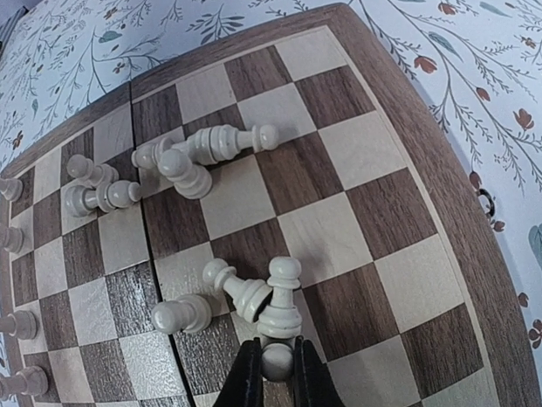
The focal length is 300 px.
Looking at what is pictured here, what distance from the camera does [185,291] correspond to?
0.117 metres

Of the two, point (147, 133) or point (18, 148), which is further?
point (18, 148)

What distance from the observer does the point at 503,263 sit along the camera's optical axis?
9.7 centimetres

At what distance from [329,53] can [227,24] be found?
102mm

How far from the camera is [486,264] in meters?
0.098

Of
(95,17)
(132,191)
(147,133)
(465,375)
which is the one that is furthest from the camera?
(95,17)

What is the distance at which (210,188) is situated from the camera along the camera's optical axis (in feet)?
0.417

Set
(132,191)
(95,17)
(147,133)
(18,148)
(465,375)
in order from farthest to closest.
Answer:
(95,17), (18,148), (147,133), (132,191), (465,375)

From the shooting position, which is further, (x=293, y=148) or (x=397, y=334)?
(x=293, y=148)

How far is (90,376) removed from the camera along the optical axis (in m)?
0.113

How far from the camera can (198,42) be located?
195 millimetres

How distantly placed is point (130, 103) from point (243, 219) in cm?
10.2

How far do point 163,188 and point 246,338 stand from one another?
0.076 meters

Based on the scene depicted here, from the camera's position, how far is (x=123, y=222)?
0.132 metres

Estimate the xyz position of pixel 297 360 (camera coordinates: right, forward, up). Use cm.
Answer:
(0.7, 7.6, -4.4)

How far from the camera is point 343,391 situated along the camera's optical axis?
0.095m

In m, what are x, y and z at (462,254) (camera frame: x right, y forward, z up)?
(0.077, 0.102, -0.021)

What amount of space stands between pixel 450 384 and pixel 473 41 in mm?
212

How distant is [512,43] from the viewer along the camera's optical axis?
150mm

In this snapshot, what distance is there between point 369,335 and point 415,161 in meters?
0.074

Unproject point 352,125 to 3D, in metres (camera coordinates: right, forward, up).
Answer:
(0.036, 0.126, 0.035)

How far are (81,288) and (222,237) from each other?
0.270 ft
